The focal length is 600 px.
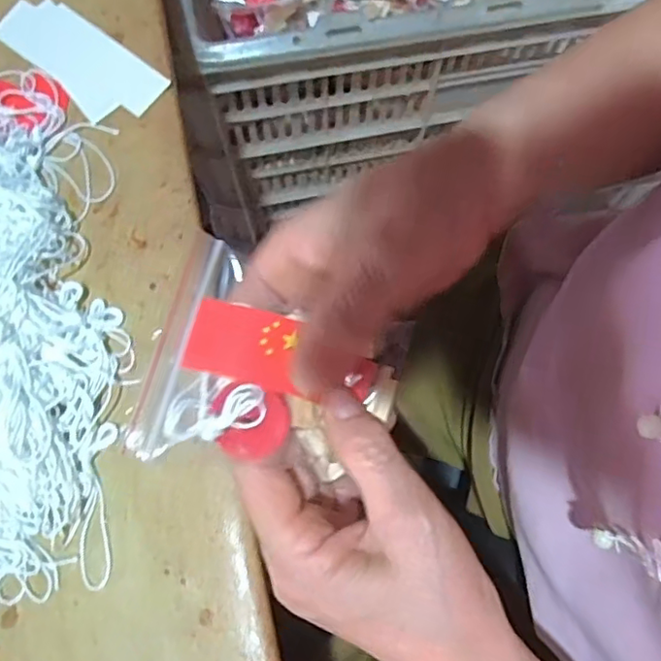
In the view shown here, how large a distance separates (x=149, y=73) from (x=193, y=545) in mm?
254

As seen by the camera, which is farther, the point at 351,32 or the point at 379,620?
the point at 351,32

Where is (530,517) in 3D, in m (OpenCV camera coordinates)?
(0.113, 0.106, 0.338)

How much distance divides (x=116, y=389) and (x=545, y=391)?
0.231 meters

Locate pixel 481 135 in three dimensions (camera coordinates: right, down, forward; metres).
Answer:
(0.060, -0.078, 0.240)

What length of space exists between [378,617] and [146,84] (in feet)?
0.964

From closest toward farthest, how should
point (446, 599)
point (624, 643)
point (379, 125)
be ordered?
1. point (446, 599)
2. point (624, 643)
3. point (379, 125)

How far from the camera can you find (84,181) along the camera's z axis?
0.325m

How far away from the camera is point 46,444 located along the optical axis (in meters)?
0.275

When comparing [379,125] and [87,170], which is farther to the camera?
[379,125]

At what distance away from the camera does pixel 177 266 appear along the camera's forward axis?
308 millimetres

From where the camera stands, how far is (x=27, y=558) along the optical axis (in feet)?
0.906

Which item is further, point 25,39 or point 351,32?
point 351,32

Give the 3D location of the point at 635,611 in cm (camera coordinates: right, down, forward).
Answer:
(13.4, 12.3, 26.2)

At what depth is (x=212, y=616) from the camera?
268 millimetres

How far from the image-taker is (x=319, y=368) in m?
0.208

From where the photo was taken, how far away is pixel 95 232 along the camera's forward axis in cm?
31.7

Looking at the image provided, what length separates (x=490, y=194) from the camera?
0.815 ft

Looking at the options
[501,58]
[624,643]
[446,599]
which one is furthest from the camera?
[501,58]

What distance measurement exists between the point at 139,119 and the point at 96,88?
34 mm

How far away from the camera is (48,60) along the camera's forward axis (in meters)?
0.344

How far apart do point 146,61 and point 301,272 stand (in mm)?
189

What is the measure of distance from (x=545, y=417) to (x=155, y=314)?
0.220 meters
